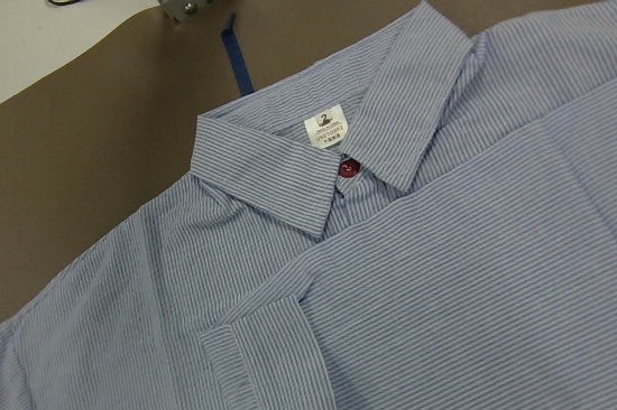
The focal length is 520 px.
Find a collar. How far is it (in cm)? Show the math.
Position in the image: (407, 64)
Opposite edges: (226, 192), (458, 74)
Span in pixels = √((458 − 226)² + (192 − 74)²) = 260 px
Physical span ≈ 15.8 cm
Distance = focal length × physical span ÷ span in pixels = 520 × 15.8 ÷ 260 = 31.6 cm
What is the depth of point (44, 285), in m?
0.382
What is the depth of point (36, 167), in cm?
41.4
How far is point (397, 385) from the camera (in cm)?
27.7
